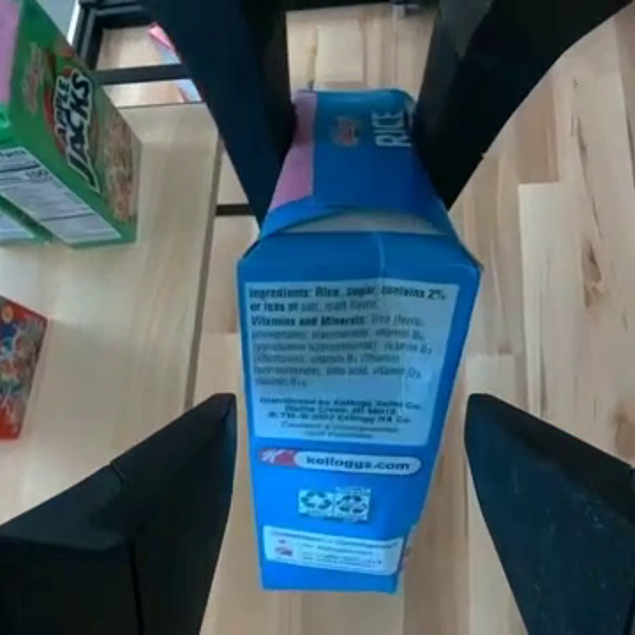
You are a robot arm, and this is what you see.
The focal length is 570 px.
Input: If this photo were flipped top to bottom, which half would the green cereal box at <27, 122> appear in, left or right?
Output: left
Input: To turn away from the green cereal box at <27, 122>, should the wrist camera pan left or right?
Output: right
